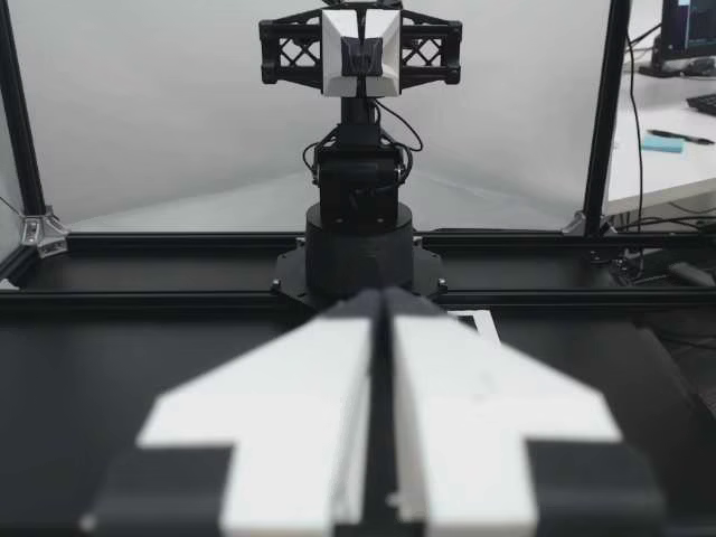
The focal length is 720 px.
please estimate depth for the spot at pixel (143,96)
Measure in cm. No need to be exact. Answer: 83 centimeters
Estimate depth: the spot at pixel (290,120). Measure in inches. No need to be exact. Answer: 35 inches
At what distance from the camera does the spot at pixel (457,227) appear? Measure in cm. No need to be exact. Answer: 87 centimeters
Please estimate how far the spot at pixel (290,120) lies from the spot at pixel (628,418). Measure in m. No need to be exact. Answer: 0.54 meters
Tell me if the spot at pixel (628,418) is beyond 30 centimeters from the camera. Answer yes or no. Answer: yes
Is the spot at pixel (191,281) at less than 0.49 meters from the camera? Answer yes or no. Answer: no
